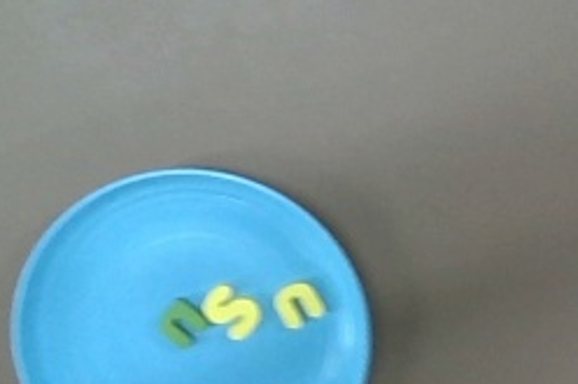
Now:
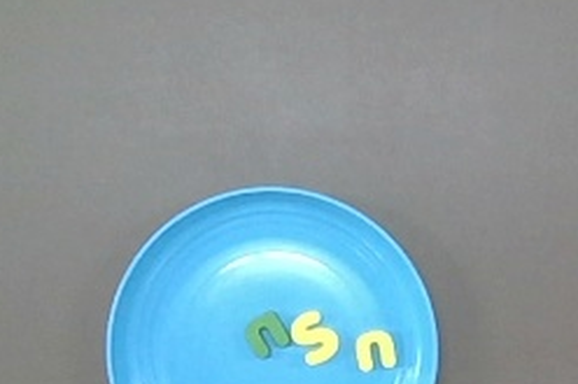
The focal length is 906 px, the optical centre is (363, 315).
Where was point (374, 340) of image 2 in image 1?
[293, 295]
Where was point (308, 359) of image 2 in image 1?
[232, 335]
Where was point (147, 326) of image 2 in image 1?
[60, 354]
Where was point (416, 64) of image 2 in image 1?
out of view
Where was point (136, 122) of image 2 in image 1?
out of view
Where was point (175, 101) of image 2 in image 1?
out of view
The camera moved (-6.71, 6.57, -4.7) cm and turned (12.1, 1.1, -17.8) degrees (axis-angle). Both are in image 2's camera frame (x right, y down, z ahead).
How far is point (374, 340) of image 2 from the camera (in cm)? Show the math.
Same point in image 1: (293, 295)
Lens distortion: small
Without the rotation = (293, 295) rotated by (-12.1, -1.1, 17.8) degrees = (254, 462)
Parallax in y = 462 - 340 = 122 px
Pixels from centre = 462 - 315 = 147 px
Depth = (focal length · move down - pixels from centre · move ahead) / parallax = (906 · 6.57 - 147 · (-4.7)) / 122 = (5952.42 - (-690.9)) / 122 = 6643.32 / 122 = 54.5 cm
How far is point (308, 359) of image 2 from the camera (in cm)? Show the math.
Same point in image 1: (232, 335)
Lens distortion: small
Without the rotation = (232, 335) rotated by (-12.1, -1.1, 17.8) degrees = (181, 482)
Parallax in x = 181 - 308 = -127 px
Pixels from centre = 181 - 363 = -182 px
Depth = (focal length · move right - pixels from centre · move ahead) / parallax = (906 · (-6.71) - (-182) · (-4.7)) / (-127) = (-6079.26 - 855.4) / (-127) = -6934.66 / (-127) = 54.6 cm
